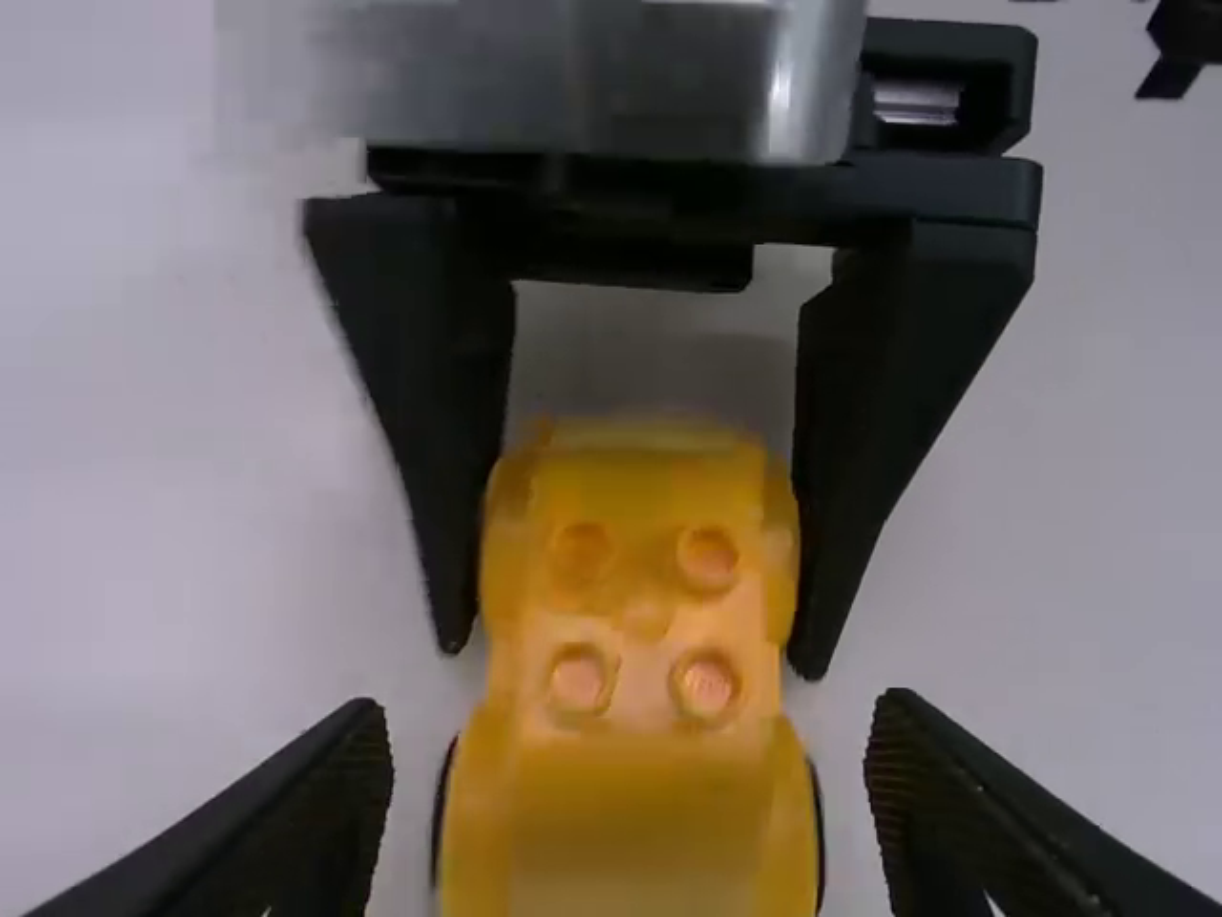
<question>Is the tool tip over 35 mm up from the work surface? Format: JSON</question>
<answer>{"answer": true}</answer>
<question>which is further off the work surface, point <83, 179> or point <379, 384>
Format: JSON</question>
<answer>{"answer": "point <379, 384>"}</answer>
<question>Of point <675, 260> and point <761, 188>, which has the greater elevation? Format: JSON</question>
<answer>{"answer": "point <761, 188>"}</answer>
